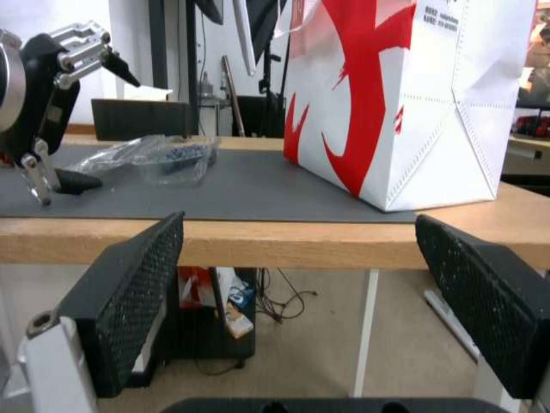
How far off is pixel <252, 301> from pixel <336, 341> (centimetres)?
45.7 centimetres

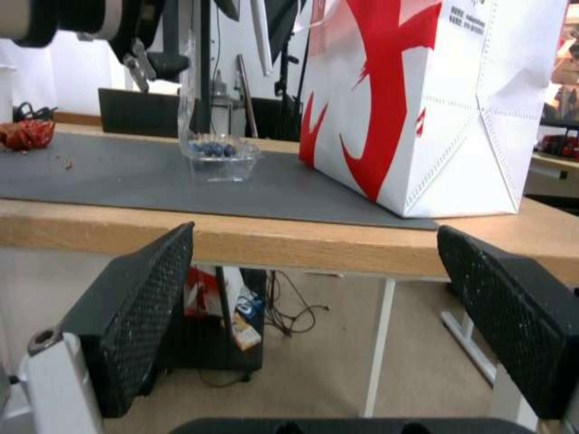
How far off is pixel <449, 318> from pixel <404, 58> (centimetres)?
169.8 centimetres

